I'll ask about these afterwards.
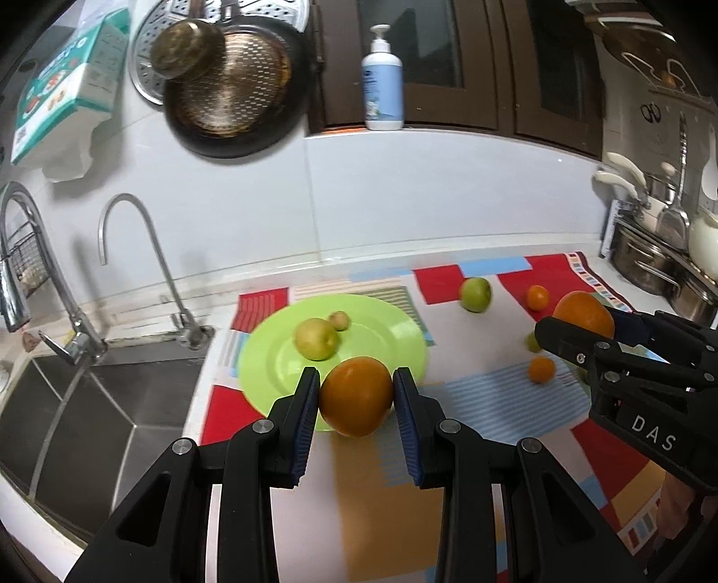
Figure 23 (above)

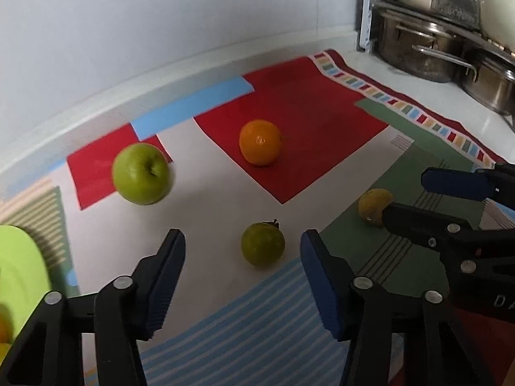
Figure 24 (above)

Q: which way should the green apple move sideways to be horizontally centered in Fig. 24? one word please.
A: Right.
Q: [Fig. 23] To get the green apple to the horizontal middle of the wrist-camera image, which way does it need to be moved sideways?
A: Left.
